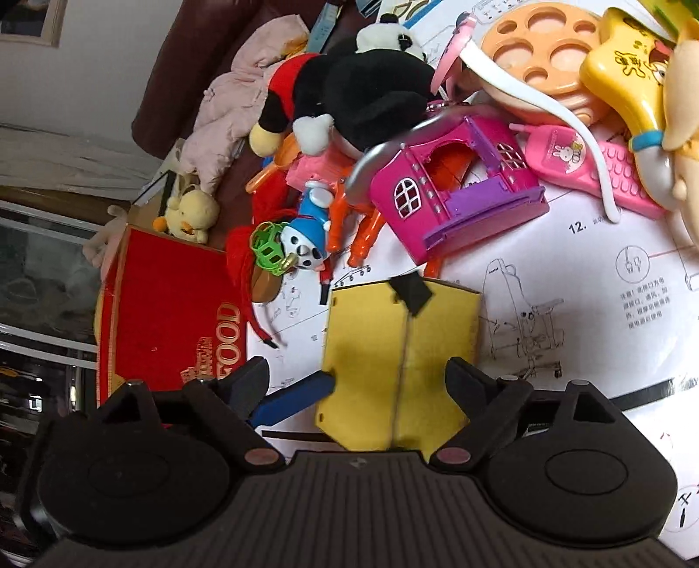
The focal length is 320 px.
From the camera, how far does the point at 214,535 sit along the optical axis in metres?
0.033

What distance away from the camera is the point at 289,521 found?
38 millimetres

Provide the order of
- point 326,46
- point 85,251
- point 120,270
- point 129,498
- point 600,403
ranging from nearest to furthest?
1. point 129,498
2. point 600,403
3. point 120,270
4. point 326,46
5. point 85,251

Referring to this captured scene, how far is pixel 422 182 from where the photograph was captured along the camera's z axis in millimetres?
175

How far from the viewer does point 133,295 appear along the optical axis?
0.348 m

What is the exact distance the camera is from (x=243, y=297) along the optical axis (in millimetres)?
414

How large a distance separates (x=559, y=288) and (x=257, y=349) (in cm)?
38.5

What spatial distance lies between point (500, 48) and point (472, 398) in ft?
0.689

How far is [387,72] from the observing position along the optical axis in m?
0.194

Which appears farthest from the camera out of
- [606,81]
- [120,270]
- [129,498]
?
[120,270]

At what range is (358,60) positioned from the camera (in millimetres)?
206

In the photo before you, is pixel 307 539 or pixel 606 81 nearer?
pixel 307 539

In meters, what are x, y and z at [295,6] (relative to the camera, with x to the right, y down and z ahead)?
(-0.177, -0.770, 0.653)

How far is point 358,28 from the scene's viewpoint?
50.4 cm

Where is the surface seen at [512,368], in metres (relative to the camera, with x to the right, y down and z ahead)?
(0.094, 0.052, 0.180)

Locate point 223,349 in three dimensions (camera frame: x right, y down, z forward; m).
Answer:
(-0.194, 0.094, 0.434)

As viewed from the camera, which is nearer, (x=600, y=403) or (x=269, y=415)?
(x=600, y=403)

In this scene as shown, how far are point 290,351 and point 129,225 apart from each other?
0.926ft

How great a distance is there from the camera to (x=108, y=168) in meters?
1.271

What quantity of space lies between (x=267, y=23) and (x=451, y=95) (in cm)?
81.9

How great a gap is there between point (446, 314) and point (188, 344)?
14.29 inches

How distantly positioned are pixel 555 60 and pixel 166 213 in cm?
93.9
